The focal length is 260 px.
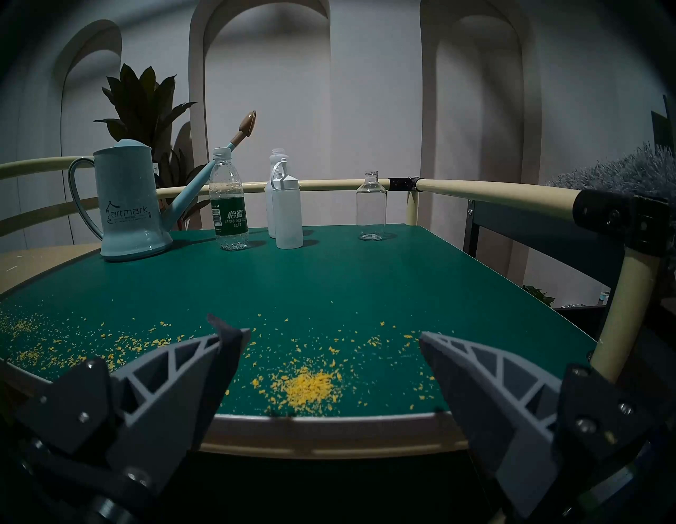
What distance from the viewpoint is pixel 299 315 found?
0.24 m

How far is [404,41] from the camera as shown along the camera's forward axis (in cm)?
121.5

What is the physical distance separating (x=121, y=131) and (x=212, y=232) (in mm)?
1044

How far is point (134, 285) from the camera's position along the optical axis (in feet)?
1.04

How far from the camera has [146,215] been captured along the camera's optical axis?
17.53 inches

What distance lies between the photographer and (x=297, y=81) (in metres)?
1.43

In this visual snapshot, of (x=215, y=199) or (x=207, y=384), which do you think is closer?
(x=207, y=384)

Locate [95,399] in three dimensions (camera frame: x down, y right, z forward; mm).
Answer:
(29, -50, 43)

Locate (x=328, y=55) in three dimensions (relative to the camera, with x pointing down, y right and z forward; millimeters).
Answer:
(-1226, -37, 1387)

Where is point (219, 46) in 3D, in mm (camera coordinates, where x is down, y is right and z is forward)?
(-1341, -710, 1359)

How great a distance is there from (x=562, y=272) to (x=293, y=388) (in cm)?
219.5

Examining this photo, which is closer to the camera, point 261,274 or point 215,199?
point 261,274

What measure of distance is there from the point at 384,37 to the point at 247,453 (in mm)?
1732

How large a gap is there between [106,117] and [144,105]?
0.79 m

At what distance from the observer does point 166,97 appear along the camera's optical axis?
3.729 feet

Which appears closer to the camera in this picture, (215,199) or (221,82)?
(215,199)

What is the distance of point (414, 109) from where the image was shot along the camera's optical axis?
132.7 cm

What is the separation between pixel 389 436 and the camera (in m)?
0.14

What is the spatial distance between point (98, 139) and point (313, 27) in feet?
5.38

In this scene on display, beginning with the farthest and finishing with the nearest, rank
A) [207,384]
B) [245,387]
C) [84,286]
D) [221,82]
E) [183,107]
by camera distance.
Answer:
[221,82], [183,107], [84,286], [245,387], [207,384]

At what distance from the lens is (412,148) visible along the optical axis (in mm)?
1389

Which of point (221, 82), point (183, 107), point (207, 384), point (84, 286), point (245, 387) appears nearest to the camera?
point (207, 384)

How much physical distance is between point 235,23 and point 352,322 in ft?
6.50
